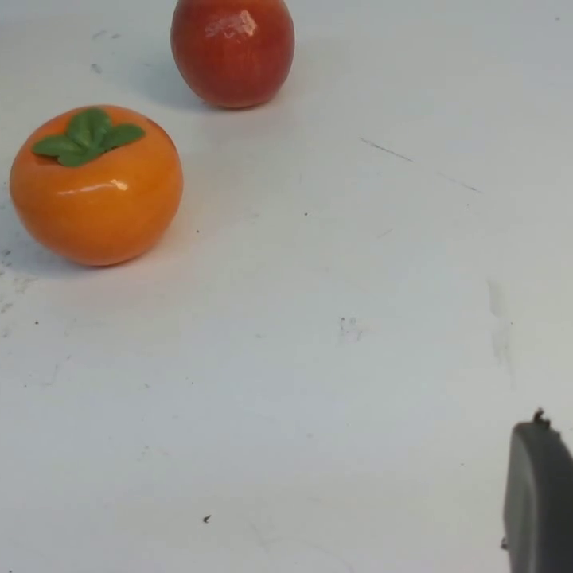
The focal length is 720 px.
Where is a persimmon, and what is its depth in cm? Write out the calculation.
Position in the image: (97, 177)
Opposite edges: (27, 139), (168, 226)
Apparent size = √((168 - 27)² + (226 - 139)²) = 166 px
Real size ≈ 8.2 cm
Distance from the camera = focal length · real size / apparent size = 720 · 8.2 / 166 = 35.6 cm
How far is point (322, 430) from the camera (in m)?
0.282
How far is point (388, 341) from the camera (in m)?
0.314
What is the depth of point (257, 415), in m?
0.290
